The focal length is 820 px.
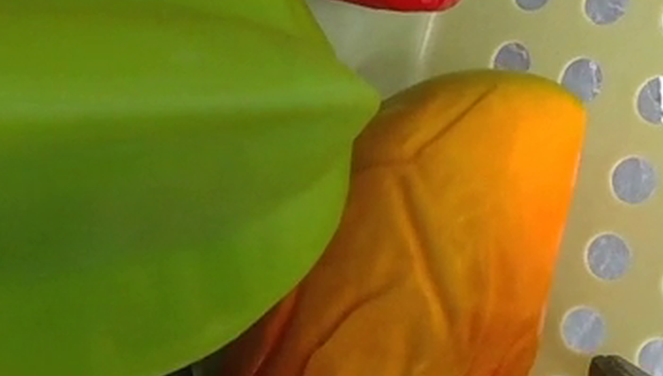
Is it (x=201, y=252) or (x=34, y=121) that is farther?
(x=201, y=252)

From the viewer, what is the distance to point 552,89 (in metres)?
0.131

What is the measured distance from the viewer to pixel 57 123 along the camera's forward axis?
0.064 m

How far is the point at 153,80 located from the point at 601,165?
101 mm

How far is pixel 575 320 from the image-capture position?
0.149 metres

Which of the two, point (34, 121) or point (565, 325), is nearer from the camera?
point (34, 121)

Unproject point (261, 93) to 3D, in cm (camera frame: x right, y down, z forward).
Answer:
(-0.6, -0.9, 7.9)

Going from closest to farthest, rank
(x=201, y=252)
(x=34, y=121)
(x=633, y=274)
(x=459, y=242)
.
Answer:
1. (x=34, y=121)
2. (x=201, y=252)
3. (x=459, y=242)
4. (x=633, y=274)

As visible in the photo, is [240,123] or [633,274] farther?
[633,274]

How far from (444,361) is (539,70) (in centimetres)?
6.2

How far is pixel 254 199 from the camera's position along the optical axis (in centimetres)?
8.8

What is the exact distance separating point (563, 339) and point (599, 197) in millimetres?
28

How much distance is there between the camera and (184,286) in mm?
86

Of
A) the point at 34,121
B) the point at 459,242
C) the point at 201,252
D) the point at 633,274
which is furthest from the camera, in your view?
the point at 633,274

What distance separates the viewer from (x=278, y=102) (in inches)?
3.18

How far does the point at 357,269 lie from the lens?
0.123m

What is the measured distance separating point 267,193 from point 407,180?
0.038 metres

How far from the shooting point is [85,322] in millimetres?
79

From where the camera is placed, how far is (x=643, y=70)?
14.3 centimetres

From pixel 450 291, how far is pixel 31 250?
6.8cm

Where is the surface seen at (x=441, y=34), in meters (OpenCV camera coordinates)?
(0.022, -0.030, 0.166)

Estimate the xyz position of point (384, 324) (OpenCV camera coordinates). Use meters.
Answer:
(0.008, 0.021, 0.122)
